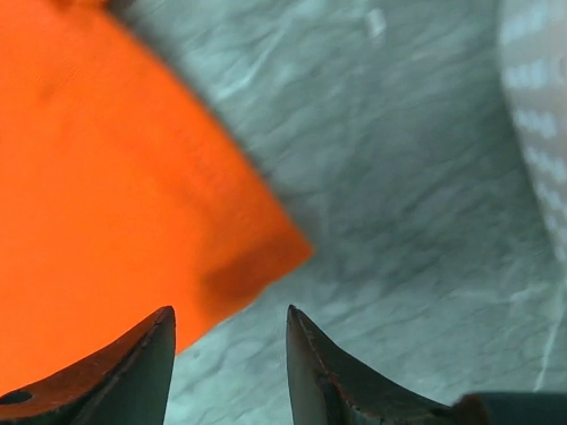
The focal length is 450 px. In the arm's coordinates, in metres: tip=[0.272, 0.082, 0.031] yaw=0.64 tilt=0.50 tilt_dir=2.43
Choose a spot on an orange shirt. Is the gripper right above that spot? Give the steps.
Orange shirt: pixel (9, 200)
Where the gripper would land: (238, 291)
Gap right in the picture ≈ -0.085 m
Gap up in the picture ≈ 0.033 m
Picture right, in the arm's axes = (cos(yaw), sin(yaw)) = (cos(0.64), sin(0.64)) = (0.802, 0.597)
Picture up, in the arm's axes = (-sin(yaw), cos(yaw)) = (-0.597, 0.802)
Move = gap right × picture right + gap up × picture up = -0.085 × (0.802, 0.597) + 0.033 × (-0.597, 0.802) = (-0.088, -0.024) m
Target = tip + move = (0.272, 0.082) + (-0.088, -0.024) = (0.184, 0.058) m
Distance to move = √((-0.088)² + (-0.024)²) = 0.091 m
Lined up (within 0.02 m)? 0.091 ≥ 0.02, so no
